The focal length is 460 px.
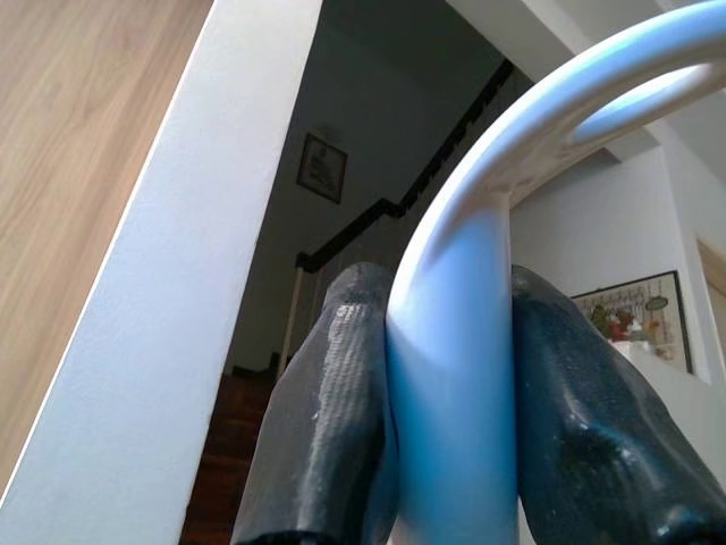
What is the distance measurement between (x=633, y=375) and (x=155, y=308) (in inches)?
21.07

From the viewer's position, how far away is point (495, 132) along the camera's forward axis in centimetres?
6.5

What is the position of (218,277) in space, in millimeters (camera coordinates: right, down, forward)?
(-181, 14, 571)

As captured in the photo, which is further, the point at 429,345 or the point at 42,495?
the point at 42,495

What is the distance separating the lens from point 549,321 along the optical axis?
67 mm

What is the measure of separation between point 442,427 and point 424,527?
0.59 inches

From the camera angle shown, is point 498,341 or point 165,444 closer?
point 498,341

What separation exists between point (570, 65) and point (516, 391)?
0.046m

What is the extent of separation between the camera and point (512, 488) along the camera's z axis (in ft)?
0.219

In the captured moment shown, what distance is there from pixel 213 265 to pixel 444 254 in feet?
1.781

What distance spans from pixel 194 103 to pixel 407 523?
0.656m

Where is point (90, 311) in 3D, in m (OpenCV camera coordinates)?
(-0.290, 0.048, 0.483)

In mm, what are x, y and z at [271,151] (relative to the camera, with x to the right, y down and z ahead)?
(-134, -168, 670)

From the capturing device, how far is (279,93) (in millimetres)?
711

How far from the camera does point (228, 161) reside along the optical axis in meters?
0.625

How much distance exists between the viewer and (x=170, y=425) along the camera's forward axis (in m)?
0.485

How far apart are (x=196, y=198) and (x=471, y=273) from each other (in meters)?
0.574

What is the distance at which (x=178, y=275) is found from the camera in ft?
1.788

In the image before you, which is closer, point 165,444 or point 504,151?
point 504,151

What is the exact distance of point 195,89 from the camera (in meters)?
0.630

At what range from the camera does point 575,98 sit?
0.060 meters
